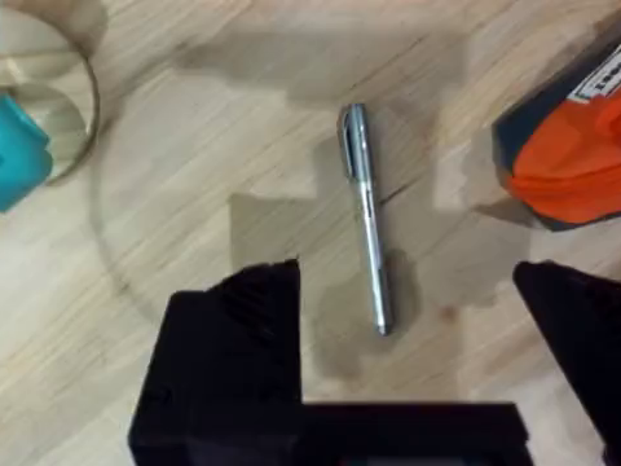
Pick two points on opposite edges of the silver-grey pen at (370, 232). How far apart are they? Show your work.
Actual size ~ 14.0 cm
Opposite edges: (349, 106), (388, 333)
Size in the image = sqrt((388 - 349)**2 + (333 - 106)**2) = 230 px
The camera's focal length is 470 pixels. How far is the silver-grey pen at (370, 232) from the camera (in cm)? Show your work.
Depth = focal length * actual size / size in the image = 470 * 14.0 / 230 = 28.6 cm
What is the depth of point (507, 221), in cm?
29.1
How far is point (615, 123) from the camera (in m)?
0.211
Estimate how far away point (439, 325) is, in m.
0.302
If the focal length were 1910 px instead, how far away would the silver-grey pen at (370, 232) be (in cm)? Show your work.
Depth = focal length * actual size / size in the image = 1910 * 14.0 / 230 = 116.3 cm
